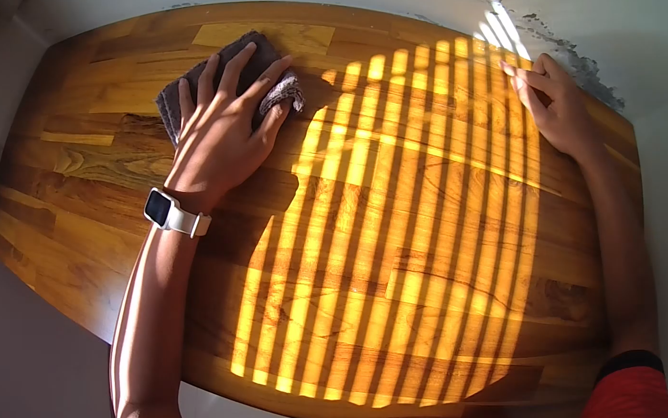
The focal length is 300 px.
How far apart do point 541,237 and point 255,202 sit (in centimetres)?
31.0

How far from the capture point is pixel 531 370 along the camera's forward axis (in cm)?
23.9

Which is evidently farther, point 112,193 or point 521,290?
point 112,193

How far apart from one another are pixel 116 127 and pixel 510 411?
0.61 metres

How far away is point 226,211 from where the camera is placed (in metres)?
0.28

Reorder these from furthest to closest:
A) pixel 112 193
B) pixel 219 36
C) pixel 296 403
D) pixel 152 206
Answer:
1. pixel 219 36
2. pixel 112 193
3. pixel 296 403
4. pixel 152 206

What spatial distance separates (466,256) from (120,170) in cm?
40.9

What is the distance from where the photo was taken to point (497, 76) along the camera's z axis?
303 millimetres

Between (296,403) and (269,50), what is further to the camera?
(269,50)

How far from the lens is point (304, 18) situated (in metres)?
0.32

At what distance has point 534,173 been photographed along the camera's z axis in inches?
11.05

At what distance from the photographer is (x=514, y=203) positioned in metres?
0.28

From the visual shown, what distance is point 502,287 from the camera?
25.9 centimetres

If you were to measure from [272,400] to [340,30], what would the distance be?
0.42 m

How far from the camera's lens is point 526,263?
0.861ft

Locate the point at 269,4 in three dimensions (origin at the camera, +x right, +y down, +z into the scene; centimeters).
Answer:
(-8.9, -28.6, 33.1)

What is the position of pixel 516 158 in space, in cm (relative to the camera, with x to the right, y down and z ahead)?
(20.5, -6.1, 28.4)

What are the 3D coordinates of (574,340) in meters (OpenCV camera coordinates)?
(0.296, 0.153, 0.243)

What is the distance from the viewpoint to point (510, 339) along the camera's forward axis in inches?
9.76

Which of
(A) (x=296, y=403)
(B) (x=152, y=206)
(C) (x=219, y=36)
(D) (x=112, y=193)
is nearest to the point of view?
(B) (x=152, y=206)

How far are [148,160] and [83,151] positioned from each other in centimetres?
14.4

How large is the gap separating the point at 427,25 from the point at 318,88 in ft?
0.58

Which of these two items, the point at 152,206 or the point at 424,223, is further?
the point at 424,223
